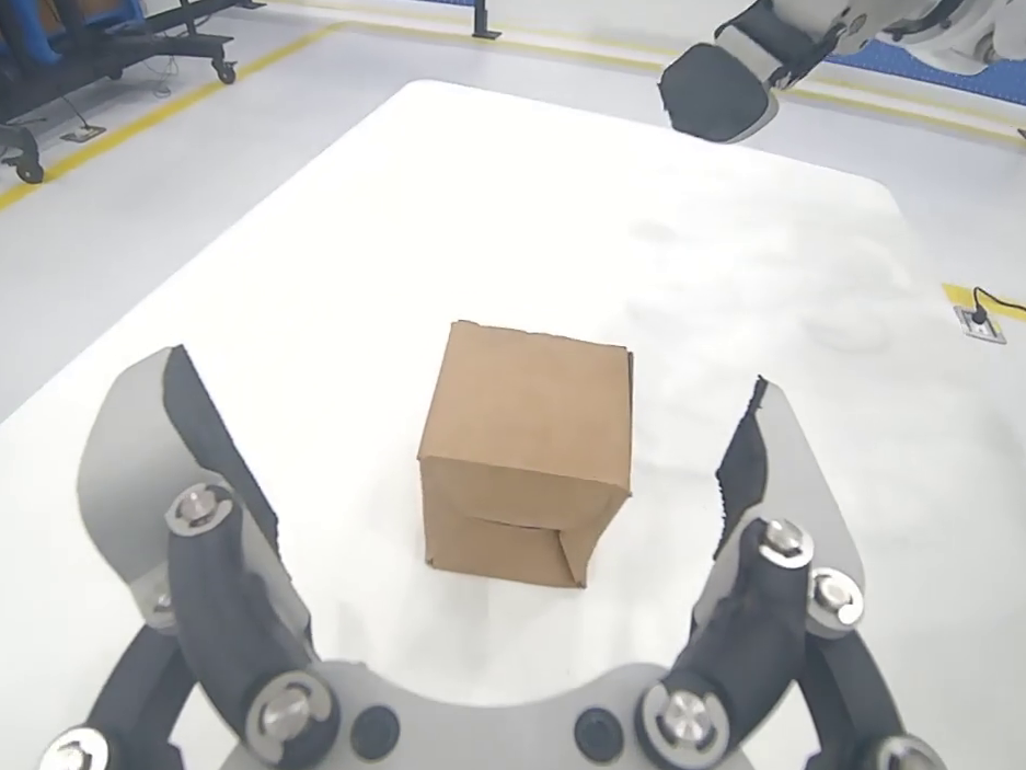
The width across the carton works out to 7.6 centimetres.
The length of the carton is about 11.2 centimetres.
